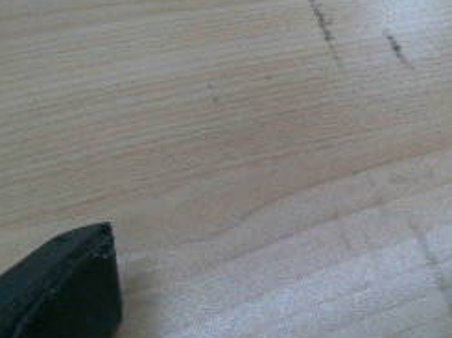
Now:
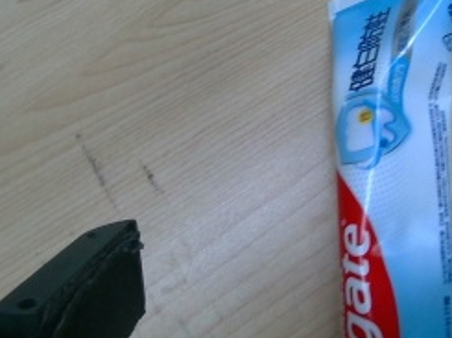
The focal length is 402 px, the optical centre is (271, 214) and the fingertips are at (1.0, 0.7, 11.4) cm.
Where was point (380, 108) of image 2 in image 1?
out of view
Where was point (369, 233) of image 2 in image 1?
out of view
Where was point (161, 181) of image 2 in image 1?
[410, 57]
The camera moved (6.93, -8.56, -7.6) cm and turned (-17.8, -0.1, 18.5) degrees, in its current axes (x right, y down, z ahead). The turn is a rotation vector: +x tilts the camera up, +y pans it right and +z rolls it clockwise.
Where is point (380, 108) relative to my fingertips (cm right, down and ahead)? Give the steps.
Match in image 1: out of view, so can't triangulate
Estimated depth ≈ 14.3 cm
Right of the camera = (x - centre x) · depth / focal length = (380 - 271) · 14.3 / 402 = 3.9 cm
Down from the camera = (y - centre y) · depth / focal length = (108 - 214) · 14.3 / 402 = -3.8 cm
From the fingertips = (right, down, depth) - fingertips = (3.9, -3.8, 14.3) - (1.0, 0.7, 11.4) = (2.9, -4.5, 2.9) cm
Is that point where the fingertips would close? no
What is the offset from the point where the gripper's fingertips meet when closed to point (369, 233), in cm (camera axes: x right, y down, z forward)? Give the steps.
Match in image 1: out of view, so can't triangulate
Estimated depth ≈ 13.8 cm
Right of the camera = (x - centre x) · depth / focal length = (369 - 271) · 13.8 / 402 = 3.4 cm
Down from the camera = (y - centre y) · depth / focal length = (233 - 214) · 13.8 / 402 = 0.7 cm
From the fingertips = (right, down, depth) - fingertips = (3.4, 0.7, 13.8) - (1.0, 0.7, 11.4) = (2.4, 0.0, 2.4) cm
Is that point where the fingertips would close? no
